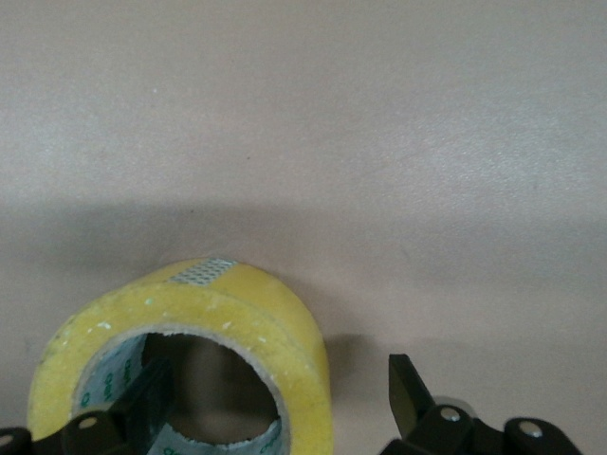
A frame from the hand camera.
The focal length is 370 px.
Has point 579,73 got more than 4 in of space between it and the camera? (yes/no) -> Yes
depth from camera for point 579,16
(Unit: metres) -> 0.15 m
